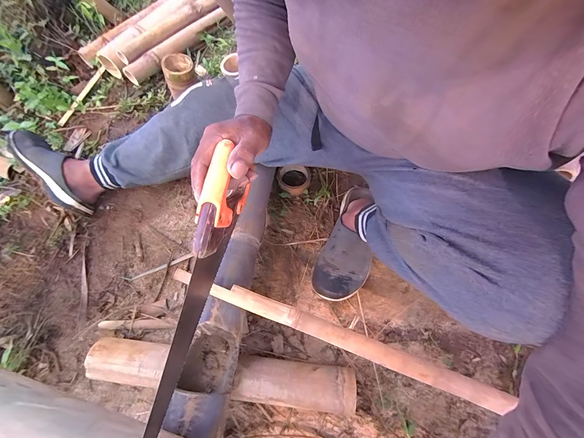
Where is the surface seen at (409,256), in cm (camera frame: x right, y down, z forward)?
(13.7, 4.4, 30.7)

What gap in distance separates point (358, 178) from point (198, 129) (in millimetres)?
400

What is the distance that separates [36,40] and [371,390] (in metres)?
1.384

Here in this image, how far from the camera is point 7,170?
2.377 feet

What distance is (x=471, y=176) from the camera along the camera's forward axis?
10.52 inches

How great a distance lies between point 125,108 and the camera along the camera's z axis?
0.804 meters

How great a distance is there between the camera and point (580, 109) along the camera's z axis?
5.12 inches

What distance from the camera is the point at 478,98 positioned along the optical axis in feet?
0.551

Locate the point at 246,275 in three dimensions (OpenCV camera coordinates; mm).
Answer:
(-82, 101, 477)

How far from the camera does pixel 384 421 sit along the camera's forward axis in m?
0.454

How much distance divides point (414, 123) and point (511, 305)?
6.47 inches

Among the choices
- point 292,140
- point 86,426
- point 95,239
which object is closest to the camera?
point 86,426

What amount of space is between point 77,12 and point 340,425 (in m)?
1.407

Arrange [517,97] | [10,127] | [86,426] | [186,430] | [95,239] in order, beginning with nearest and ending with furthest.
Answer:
1. [517,97]
2. [86,426]
3. [186,430]
4. [95,239]
5. [10,127]

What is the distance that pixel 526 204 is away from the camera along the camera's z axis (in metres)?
0.218

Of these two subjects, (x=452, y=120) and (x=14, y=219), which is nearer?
(x=452, y=120)

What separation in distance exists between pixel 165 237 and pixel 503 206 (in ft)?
2.121

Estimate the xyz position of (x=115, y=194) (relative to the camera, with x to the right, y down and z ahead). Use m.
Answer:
(-0.466, -0.064, 0.698)

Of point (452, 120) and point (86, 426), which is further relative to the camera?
point (86, 426)

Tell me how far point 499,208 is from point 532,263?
5.5 cm

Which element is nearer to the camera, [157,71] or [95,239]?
[95,239]

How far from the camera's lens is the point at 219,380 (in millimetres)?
443

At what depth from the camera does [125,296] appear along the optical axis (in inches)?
23.06
